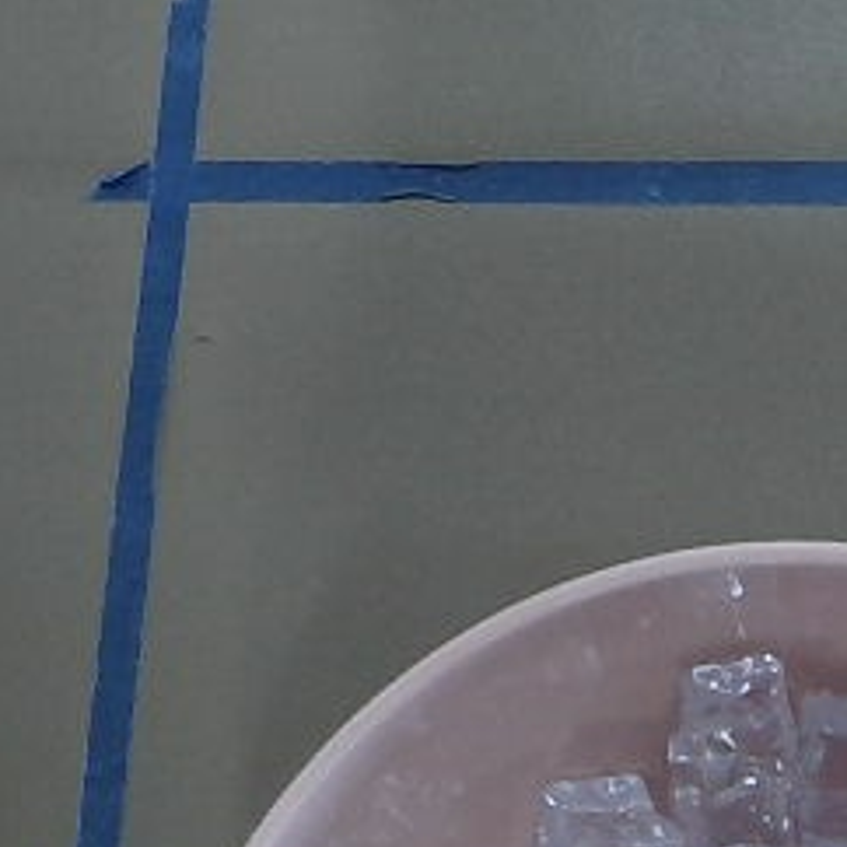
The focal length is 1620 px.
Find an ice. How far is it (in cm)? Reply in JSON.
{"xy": [729, 750], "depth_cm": 29.7}
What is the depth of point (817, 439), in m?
0.352
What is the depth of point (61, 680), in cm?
35.9
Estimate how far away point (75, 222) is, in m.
0.385
